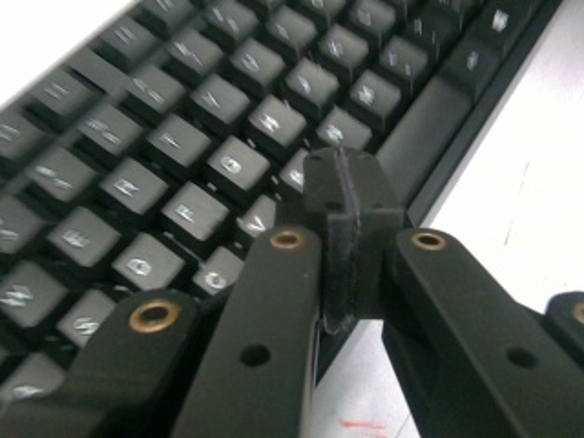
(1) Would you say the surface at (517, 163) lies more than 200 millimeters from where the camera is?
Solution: No
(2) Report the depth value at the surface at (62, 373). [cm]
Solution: 9.7 centimeters
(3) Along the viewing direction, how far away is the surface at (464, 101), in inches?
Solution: 5.2 inches
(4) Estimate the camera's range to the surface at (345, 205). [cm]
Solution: 7.9 centimeters
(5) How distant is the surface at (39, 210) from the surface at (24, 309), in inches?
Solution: 1.1 inches
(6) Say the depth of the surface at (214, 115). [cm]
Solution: 12.3 centimeters
